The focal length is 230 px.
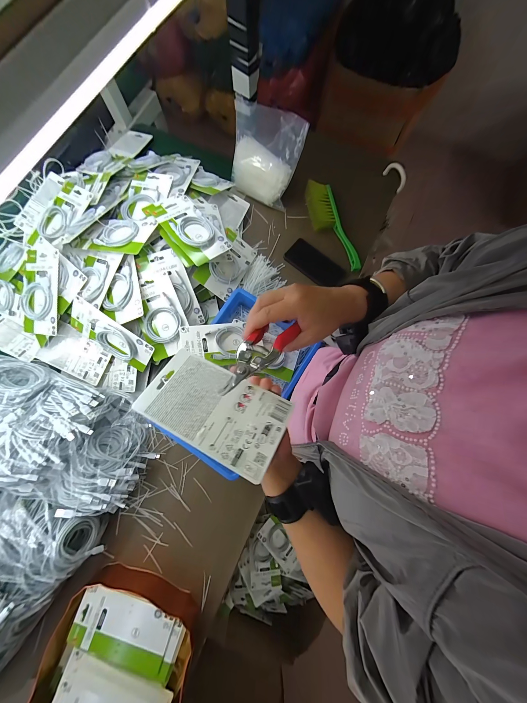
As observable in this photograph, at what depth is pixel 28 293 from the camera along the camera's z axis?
0.500 metres

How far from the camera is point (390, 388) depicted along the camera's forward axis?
226 millimetres

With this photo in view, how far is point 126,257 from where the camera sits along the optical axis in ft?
1.671

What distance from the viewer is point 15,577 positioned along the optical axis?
421 mm

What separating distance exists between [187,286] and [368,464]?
496 millimetres

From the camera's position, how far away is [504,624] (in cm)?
13.2

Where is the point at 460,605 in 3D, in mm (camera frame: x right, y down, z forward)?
(122, 158, 144)

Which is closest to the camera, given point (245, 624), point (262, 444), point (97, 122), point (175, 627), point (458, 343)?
point (458, 343)

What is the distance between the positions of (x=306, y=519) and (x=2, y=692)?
730 mm

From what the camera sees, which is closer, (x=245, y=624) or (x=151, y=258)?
(x=151, y=258)

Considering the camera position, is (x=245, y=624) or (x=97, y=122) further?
(x=245, y=624)

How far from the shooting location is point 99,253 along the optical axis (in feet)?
1.687

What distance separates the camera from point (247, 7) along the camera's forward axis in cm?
41.0

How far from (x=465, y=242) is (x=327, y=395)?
275 millimetres

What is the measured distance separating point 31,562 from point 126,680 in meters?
0.274

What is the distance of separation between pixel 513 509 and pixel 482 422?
0.057 m

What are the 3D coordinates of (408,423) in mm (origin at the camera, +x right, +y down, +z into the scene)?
(126, 63, 203)

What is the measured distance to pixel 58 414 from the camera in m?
0.441

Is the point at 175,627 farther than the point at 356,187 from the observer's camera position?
No

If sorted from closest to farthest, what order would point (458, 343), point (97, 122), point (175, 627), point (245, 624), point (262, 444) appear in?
1. point (458, 343)
2. point (262, 444)
3. point (175, 627)
4. point (97, 122)
5. point (245, 624)

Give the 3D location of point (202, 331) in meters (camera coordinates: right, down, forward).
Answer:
(-0.135, -0.044, 0.516)

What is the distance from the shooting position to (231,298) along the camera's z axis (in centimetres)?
57.6

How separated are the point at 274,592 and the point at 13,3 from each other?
1.306 metres
